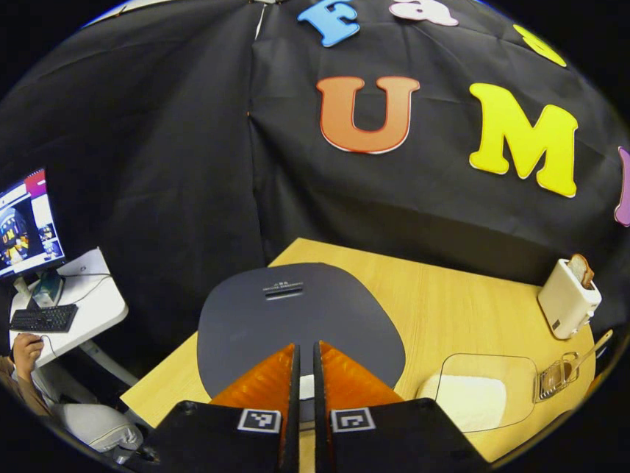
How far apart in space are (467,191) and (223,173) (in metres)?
0.759

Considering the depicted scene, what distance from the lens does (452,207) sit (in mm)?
520

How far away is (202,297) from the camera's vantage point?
0.888m

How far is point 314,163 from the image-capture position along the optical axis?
67.6 cm

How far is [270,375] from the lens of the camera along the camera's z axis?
9.7cm

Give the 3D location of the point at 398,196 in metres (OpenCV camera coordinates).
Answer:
(0.224, -0.124, 0.590)

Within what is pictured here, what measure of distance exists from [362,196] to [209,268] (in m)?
0.659

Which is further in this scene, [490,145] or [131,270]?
[131,270]

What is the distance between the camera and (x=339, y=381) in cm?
9.2

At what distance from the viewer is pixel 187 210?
73.8 cm

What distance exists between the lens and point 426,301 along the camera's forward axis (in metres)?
0.475

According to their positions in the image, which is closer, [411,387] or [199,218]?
[411,387]

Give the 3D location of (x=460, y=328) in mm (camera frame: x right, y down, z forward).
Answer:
(306, 213, 383)

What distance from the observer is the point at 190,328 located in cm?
90.8

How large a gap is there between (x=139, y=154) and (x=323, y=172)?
0.616 meters

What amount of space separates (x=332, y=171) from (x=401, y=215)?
0.244 metres

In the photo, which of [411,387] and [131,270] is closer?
[411,387]
